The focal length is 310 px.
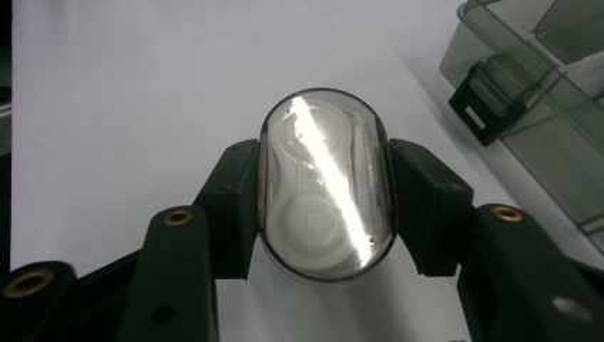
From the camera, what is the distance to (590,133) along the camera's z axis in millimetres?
100

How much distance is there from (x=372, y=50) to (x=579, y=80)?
0.299ft

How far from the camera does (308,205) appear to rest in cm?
8.2

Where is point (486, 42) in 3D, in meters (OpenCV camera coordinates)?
(0.074, -0.051, 0.122)

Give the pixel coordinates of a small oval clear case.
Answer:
[324, 163]

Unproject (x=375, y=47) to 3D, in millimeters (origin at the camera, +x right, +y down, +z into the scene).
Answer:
(41, -68, 170)

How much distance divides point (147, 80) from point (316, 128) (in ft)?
0.384

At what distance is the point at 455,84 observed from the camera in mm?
151

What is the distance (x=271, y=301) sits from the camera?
0.111 meters

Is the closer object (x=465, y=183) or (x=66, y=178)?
(x=465, y=183)

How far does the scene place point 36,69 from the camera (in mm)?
170

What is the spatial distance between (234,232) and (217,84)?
0.109 m

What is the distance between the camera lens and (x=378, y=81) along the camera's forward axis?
0.520 feet

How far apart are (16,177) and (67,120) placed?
34 millimetres

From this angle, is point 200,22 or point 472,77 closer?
point 472,77

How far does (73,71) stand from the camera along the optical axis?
16.8cm

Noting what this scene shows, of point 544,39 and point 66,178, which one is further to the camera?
point 544,39

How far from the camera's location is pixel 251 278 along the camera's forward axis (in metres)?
0.115
